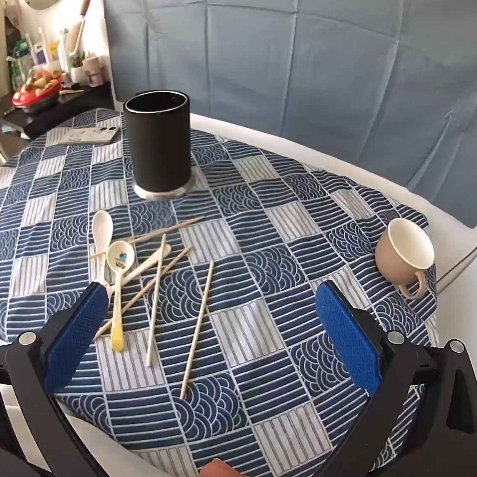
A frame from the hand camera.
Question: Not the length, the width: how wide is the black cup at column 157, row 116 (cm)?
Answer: About 9.8 cm.

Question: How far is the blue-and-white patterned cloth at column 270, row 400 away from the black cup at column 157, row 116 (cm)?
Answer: approx 39.1 cm

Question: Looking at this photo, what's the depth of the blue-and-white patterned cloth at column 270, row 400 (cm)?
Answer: It's 22.3 cm away.

